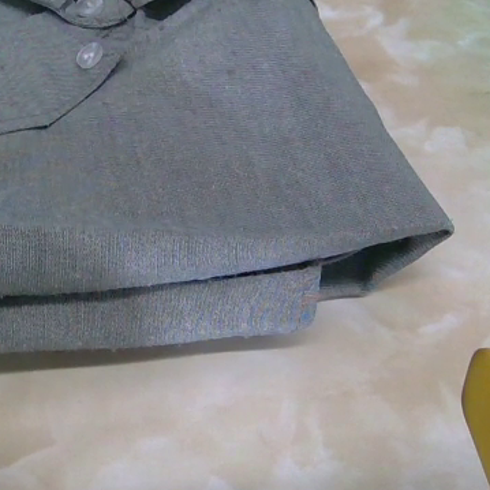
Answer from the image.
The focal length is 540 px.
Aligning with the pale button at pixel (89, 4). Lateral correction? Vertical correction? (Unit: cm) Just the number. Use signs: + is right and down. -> (-4.7, -3.7)
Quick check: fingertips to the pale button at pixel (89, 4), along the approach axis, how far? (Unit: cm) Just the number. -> 16.8
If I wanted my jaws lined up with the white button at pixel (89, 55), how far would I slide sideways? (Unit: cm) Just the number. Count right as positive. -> -4.3
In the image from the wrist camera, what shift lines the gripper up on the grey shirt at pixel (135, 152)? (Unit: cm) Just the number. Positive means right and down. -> (-2.1, -0.2)
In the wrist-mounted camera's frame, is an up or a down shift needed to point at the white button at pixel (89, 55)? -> up
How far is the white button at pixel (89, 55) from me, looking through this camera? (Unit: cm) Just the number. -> 20.8
